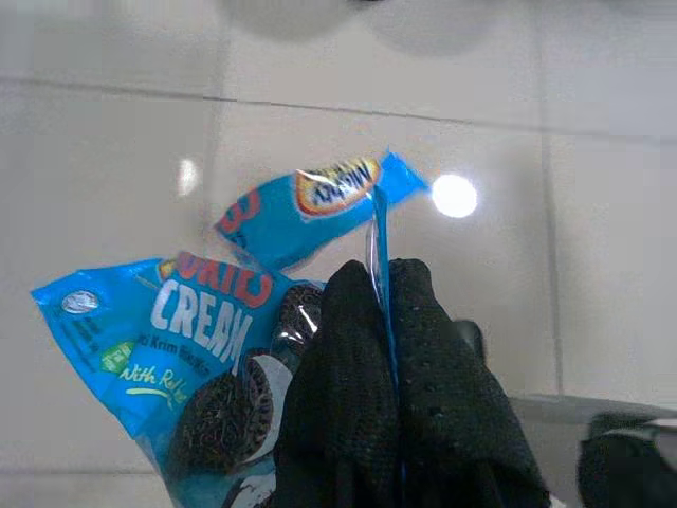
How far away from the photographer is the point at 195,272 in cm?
15.8

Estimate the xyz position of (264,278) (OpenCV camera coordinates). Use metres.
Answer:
(-0.026, 0.008, 0.145)

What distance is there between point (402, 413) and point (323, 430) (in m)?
0.011

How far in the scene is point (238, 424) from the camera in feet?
0.391

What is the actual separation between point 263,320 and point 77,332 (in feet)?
0.234

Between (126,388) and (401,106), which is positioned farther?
(401,106)

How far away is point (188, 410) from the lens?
13.1cm

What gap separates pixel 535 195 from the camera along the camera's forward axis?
69.6 cm

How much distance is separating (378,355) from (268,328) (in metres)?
0.076

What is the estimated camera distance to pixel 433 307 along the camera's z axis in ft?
0.248

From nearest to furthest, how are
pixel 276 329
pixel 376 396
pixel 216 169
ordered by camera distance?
pixel 376 396 < pixel 276 329 < pixel 216 169

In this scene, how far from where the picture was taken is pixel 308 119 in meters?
0.683

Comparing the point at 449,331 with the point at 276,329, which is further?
the point at 276,329

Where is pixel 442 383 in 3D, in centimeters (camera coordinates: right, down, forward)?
(1.4, 1.8, 6.0)

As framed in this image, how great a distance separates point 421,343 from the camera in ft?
0.217

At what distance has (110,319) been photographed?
0.506ft

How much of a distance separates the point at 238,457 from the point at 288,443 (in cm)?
6.3

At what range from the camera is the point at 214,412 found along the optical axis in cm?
12.5

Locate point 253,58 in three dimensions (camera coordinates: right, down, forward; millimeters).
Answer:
(-141, -316, 688)

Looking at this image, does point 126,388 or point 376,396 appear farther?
point 126,388

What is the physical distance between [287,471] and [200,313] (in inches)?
3.98

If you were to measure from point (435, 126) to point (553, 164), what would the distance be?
0.682ft

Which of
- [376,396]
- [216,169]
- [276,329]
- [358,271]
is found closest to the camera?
[376,396]
